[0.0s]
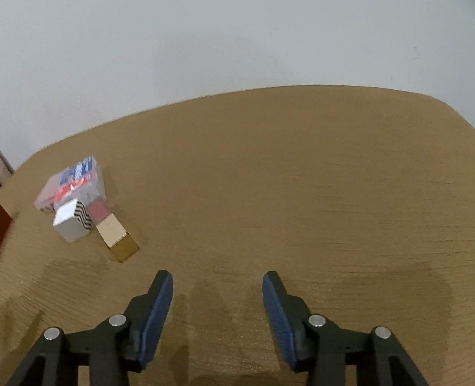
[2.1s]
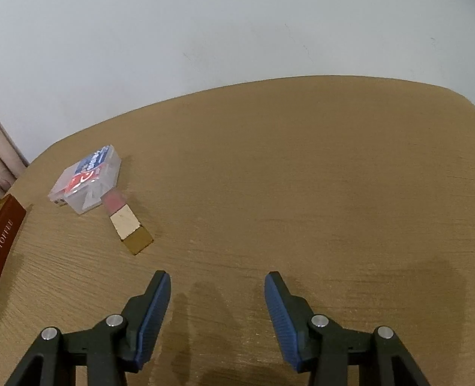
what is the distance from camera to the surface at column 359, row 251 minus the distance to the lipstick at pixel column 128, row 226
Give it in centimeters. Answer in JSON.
{"value_cm": -3.6}
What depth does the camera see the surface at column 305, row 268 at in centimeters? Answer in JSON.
{"value_cm": 13.5}
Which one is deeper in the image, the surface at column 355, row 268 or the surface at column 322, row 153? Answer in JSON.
{"value": "surface at column 322, row 153"}
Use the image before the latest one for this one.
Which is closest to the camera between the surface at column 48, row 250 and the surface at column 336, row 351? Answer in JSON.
{"value": "surface at column 336, row 351"}
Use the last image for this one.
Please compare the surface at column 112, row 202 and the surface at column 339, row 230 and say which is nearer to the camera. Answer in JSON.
{"value": "surface at column 339, row 230"}
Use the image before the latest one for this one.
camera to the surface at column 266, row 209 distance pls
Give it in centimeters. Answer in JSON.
{"value_cm": 17.1}
